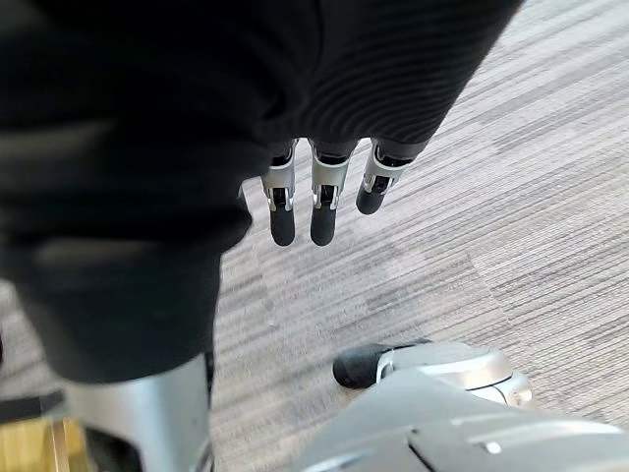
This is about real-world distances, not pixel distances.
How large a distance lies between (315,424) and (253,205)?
44.2 cm

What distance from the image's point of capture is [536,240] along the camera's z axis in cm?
49.3

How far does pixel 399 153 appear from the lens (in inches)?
4.20

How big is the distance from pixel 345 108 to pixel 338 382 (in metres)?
0.522

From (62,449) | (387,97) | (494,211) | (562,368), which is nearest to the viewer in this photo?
(387,97)

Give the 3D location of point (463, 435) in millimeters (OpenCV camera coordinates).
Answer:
(67, 80, 125)

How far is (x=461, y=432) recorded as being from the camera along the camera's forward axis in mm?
128

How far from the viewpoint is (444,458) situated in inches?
4.40

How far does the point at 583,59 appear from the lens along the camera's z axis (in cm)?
54.7

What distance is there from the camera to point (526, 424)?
0.416 feet

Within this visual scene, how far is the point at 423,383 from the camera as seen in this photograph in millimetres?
210

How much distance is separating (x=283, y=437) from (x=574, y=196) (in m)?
0.642

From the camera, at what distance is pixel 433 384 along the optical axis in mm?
204

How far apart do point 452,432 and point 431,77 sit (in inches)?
5.50

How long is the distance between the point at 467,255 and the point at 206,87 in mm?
558

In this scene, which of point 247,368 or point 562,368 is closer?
point 562,368

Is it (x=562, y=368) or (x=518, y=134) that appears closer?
(x=562, y=368)

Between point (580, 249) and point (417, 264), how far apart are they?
0.250 meters

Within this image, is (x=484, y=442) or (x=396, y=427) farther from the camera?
(x=396, y=427)

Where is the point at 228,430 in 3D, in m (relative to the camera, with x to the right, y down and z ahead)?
(-0.140, 0.332, 0.539)

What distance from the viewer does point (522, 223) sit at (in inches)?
19.88

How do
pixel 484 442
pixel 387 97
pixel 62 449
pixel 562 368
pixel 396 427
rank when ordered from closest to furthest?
1. pixel 387 97
2. pixel 484 442
3. pixel 396 427
4. pixel 62 449
5. pixel 562 368

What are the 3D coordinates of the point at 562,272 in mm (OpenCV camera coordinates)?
(410, 40, 471)
